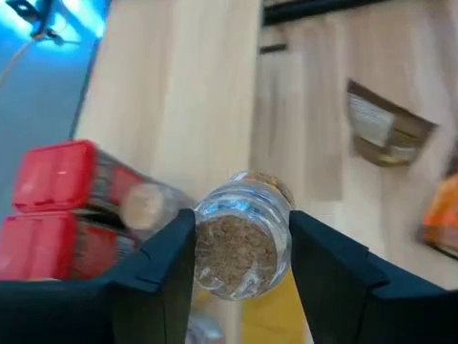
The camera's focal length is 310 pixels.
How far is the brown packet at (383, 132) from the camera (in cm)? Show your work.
Real span ~ 7.1 cm
Edges: (349, 114), (419, 151)
Span in the image = sqrt((419 - 349)**2 + (151 - 114)**2) = 79 px
Depth = focal length * real span / span in the image = 310 * 7.1 / 79 = 27.9 cm
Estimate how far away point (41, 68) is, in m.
2.132
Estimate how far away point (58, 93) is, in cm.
196.2
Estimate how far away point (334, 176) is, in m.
0.363
